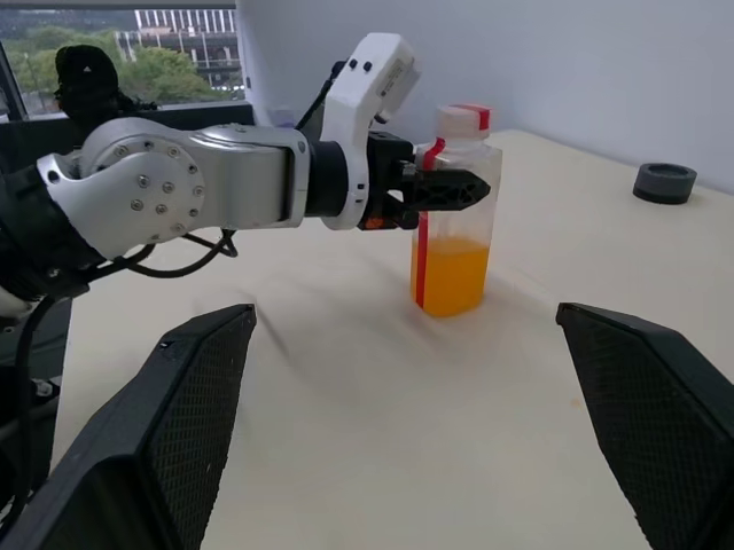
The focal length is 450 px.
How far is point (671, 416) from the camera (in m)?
0.07
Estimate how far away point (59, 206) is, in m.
0.21
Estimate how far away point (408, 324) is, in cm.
35.5
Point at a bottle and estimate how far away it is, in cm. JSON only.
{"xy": [455, 214], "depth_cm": 32.2}
